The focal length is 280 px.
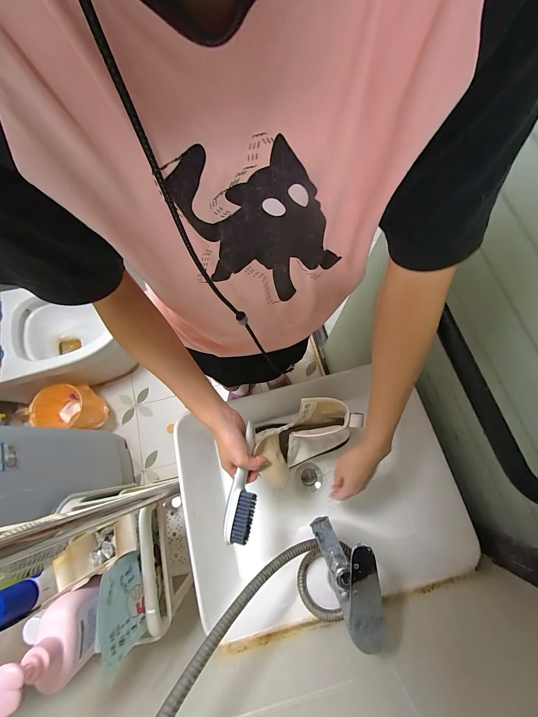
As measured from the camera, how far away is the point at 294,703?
1.056 feet

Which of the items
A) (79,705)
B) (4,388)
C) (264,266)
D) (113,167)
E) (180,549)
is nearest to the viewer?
(113,167)

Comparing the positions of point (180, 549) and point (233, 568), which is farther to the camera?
point (180, 549)

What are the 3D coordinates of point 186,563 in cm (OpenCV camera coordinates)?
(-20.4, 50.6, 68.2)

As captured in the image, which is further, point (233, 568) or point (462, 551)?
point (233, 568)

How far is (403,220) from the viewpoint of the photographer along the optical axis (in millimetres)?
244

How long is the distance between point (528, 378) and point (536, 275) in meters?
0.119

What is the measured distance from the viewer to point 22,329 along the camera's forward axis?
40.46 inches

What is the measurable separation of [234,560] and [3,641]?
0.324 metres

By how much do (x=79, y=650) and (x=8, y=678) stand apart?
0.081 meters

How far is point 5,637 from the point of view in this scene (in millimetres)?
334

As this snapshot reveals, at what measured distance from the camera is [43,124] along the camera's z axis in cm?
15.8

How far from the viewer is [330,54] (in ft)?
0.514

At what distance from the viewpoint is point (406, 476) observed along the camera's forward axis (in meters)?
0.544

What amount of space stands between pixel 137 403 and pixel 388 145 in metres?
1.380

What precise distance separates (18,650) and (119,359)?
2.862 feet

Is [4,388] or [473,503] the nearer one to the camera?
[473,503]

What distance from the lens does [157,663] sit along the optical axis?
433mm

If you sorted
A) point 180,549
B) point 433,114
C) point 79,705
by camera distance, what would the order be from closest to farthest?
point 433,114, point 79,705, point 180,549

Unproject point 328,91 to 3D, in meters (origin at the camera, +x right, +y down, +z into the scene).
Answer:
(0.037, -0.167, 0.173)

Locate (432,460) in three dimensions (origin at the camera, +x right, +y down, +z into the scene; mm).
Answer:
(302, 188, 510)

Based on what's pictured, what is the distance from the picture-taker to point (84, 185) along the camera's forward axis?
193 mm

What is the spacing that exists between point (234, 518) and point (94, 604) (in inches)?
8.10
